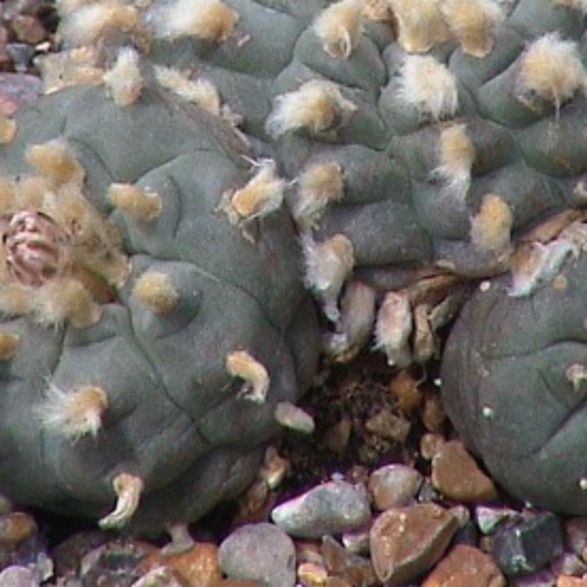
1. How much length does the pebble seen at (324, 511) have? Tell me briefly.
A ruler laid along the pebble seen at (324, 511) would read about 1.1 centimetres.
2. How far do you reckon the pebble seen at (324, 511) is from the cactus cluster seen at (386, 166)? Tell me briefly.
Straight-line distance, the pebble seen at (324, 511) to the cactus cluster seen at (386, 166): 4.2 centimetres.
